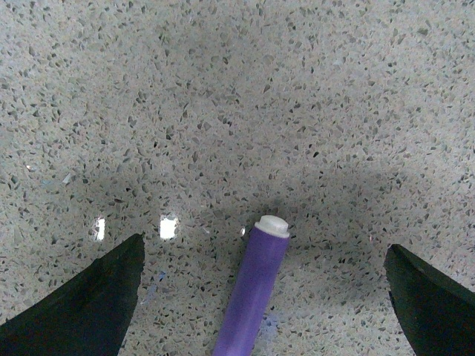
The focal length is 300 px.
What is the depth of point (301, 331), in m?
0.129
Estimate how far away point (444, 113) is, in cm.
13.4
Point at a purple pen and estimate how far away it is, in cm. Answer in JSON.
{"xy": [268, 242], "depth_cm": 11.6}
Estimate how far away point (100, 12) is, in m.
0.114
